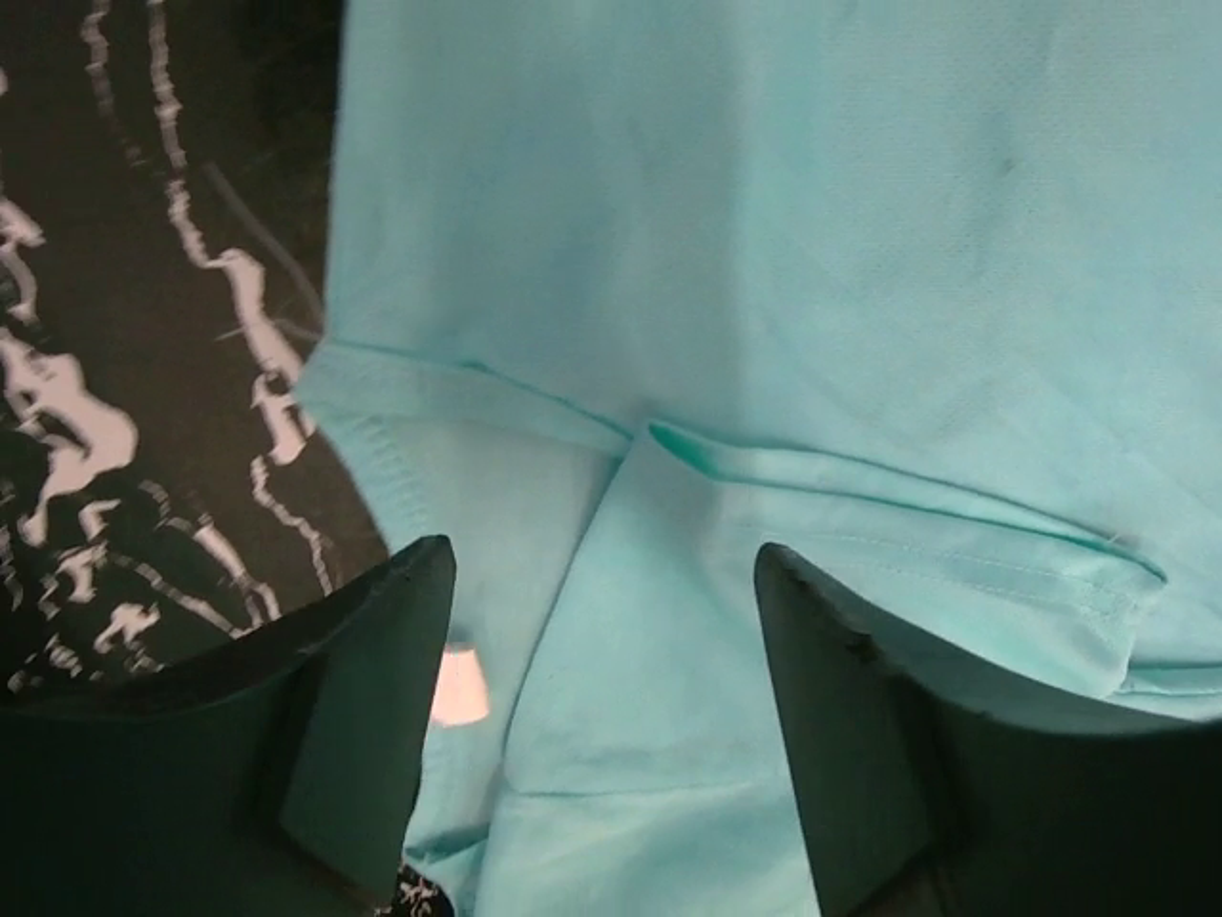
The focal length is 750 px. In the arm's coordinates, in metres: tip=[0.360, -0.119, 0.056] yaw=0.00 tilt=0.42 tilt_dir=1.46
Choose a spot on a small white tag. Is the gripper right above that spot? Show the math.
Small white tag: at (461, 702)
Where the gripper would land: (597, 465)
Gap right in the picture: about -0.041 m
Gap up in the picture: about -0.077 m
Picture right, in the arm's axes = (cos(yaw), sin(yaw)) = (cos(0.00), sin(0.00)) = (1.000, 0.000)
Picture up, in the arm's axes = (-sin(yaw), cos(yaw)) = (0.000, 1.000)
Move = gap right * picture right + gap up * picture up = -0.041 * (1.000, 0.000) + (-0.077) * (0.000, 1.000) = (-0.041, -0.077) m
New position = tip + move = (0.360, -0.119) + (-0.041, -0.077) = (0.319, -0.196) m
Length of the move = sqrt((-0.041)^2 + (-0.077)^2) = 0.087 m
Lined up (within 0.02 m)? 0.087 >= 0.02, so no
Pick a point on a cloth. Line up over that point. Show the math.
Cloth: at (854, 276)
Where the gripper would land: (597, 465)
Gap right in the picture: about 0.058 m
Gap up in the picture: about 0.048 m
Picture right, in the arm's axes = (cos(yaw), sin(yaw)) = (cos(0.00), sin(0.00)) = (1.000, 0.000)
Picture up, in the arm's axes = (-sin(yaw), cos(yaw)) = (0.000, 1.000)
Move = gap right * picture right + gap up * picture up = 0.058 * (1.000, 0.000) + 0.048 * (0.000, 1.000) = (0.058, 0.048) m
New position = tip + move = (0.360, -0.119) + (0.058, 0.048) = (0.418, -0.071) m
Length of the move = sqrt(0.058^2 + 0.048^2) = 0.075 m
Already lined up (within 0.02 m)? 0.075 >= 0.02, so no
